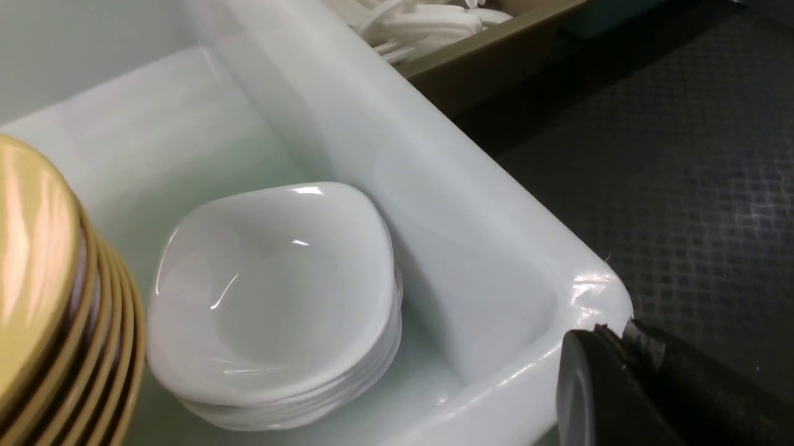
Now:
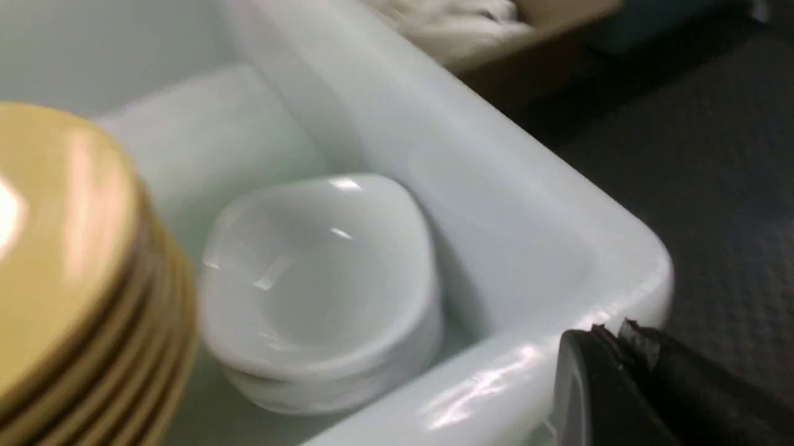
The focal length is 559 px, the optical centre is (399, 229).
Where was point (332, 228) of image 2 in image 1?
[291, 237]
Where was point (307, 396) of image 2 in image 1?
[266, 419]
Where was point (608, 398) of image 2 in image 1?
on the gripper
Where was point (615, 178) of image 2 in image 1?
[583, 171]
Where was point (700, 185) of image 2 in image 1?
[668, 178]
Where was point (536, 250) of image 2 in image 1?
[494, 275]
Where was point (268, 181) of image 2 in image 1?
[228, 177]
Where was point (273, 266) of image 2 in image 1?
[230, 278]
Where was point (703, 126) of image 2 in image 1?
[673, 114]
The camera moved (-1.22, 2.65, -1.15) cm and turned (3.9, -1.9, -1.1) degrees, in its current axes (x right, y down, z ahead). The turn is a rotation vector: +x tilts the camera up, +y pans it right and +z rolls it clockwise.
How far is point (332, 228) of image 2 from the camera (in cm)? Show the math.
In image 1: (291, 237)
Lens distortion: small
Without the rotation = (291, 237) rotated by (-3.9, 1.9, 1.1) degrees = (309, 273)
Parallax in y = 273 − 228 = 45 px
Pixels from centre = 273 − 229 = 44 px
Depth = (focal length × move down − pixels from centre × move ahead) ÷ parallax = (559 × 2.65 − 44 × (-1.15)) ÷ 45 = (1481.35 − (-50.6)) ÷ 45 = 1531.95 ÷ 45 = 34.0 cm
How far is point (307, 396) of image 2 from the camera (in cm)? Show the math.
In image 1: (266, 419)
Lens distortion: small
Without the rotation = (266, 419) rotated by (-3.9, 1.9, 1.1) degrees = (278, 458)
Parallax in y = 458 − 396 = 62 px
Pixels from centre = 458 − 229 = 229 px
Depth = (focal length × move down − pixels from centre × move ahead) ÷ parallax = (559 × 2.65 − 229 × (-1.15)) ÷ 62 = (1481.35 − (-263.35)) ÷ 62 = 1744.7 ÷ 62 = 28.1 cm
